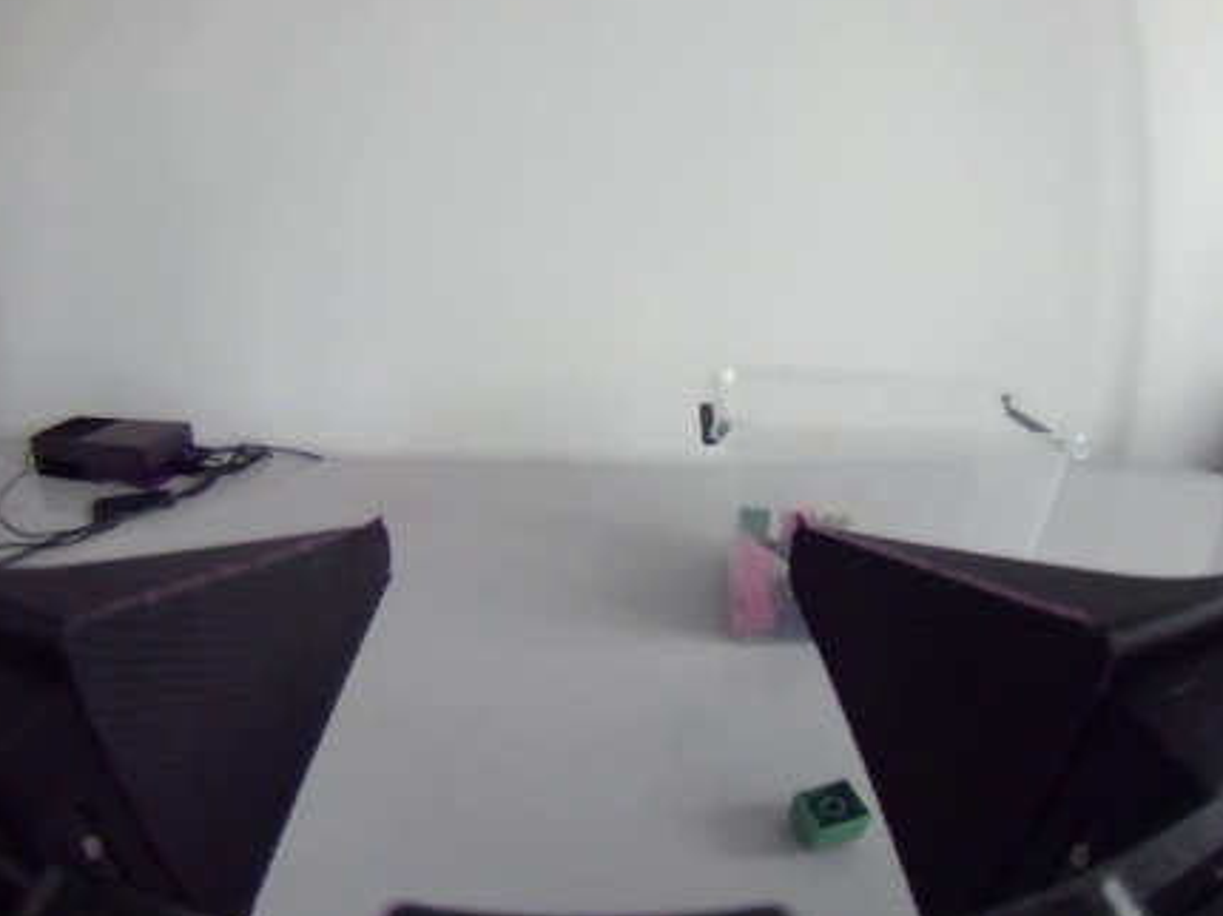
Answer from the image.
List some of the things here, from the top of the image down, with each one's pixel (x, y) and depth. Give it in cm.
1. clear plastic box: [934, 459], 37.3 cm
2. pink block: [752, 613], 43.8 cm
3. green block: [831, 815], 25.3 cm

